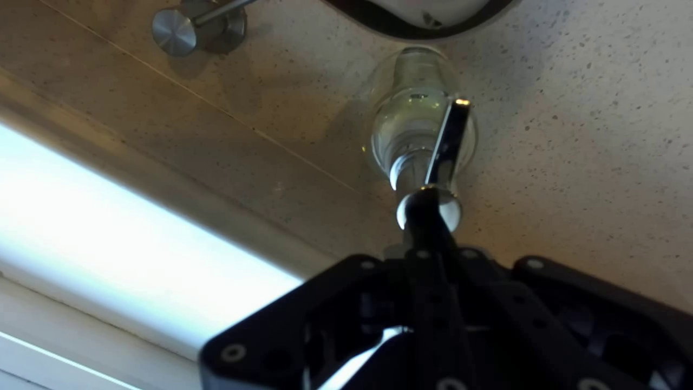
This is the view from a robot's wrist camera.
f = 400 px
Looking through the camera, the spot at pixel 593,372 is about 72 mm away.
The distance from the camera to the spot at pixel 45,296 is 252 mm.
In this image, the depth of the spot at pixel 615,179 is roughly 357 mm.
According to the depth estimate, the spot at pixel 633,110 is 325 mm from the camera.
